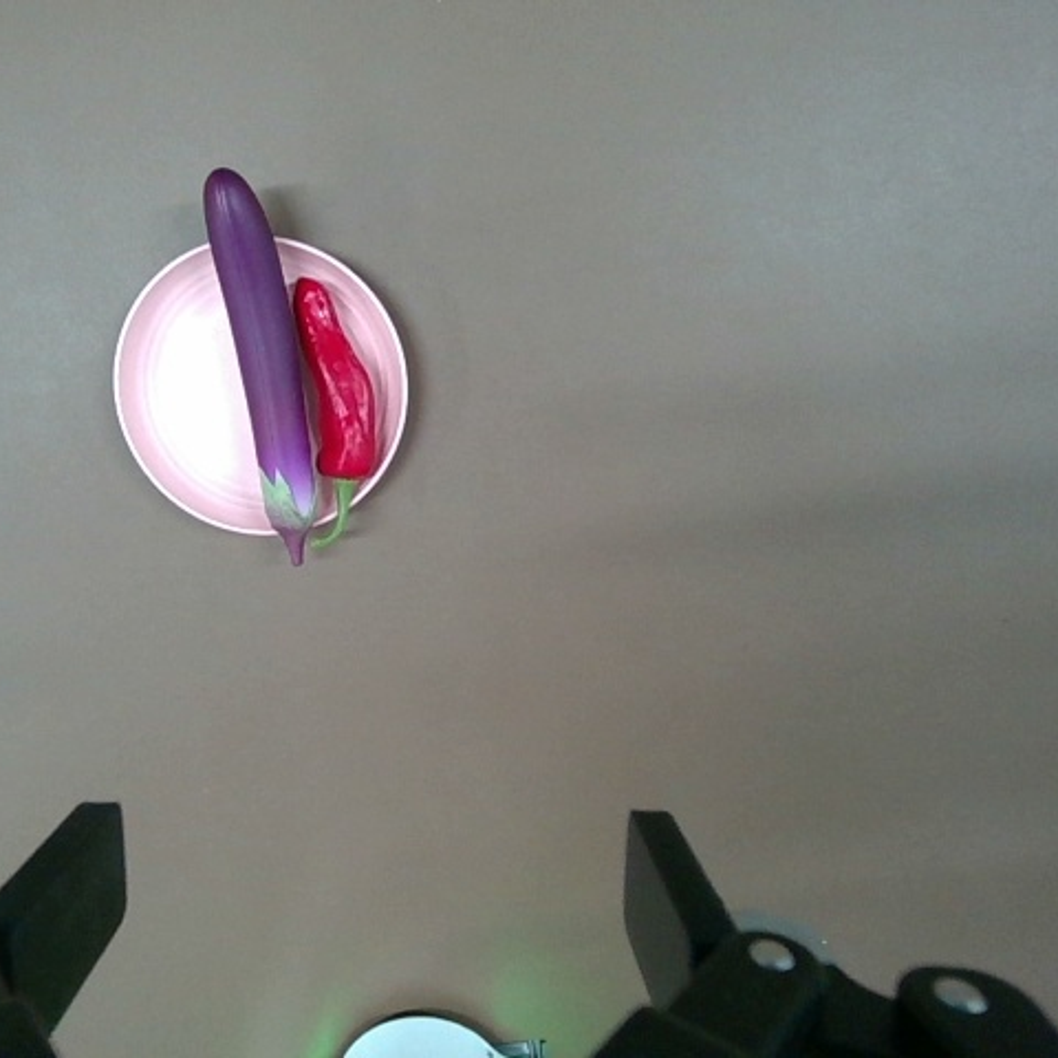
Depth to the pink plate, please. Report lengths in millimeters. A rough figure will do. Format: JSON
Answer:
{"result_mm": 593}
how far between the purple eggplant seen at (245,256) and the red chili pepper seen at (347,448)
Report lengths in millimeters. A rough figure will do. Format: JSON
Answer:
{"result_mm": 134}
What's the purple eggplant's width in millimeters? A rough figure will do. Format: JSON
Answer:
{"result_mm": 38}
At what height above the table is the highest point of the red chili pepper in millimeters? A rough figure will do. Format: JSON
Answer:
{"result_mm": 46}
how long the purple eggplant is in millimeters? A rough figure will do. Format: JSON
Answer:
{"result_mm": 229}
